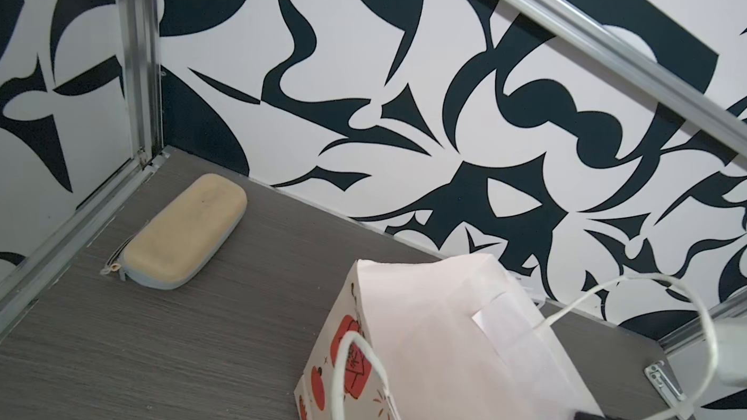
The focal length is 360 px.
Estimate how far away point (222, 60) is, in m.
0.513
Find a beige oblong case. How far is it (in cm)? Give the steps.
Position in the image: (182, 237)
Opposite edges: (137, 281), (237, 185)
Size in pixels = sqrt((237 - 137)**2 + (281 - 185)**2) = 139 px
True size ~ 17.6 cm
Depth = focal length * true size / size in pixels = 360 * 17.6 / 139 = 45.6 cm
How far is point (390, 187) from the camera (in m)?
0.644
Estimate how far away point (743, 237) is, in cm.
69.2
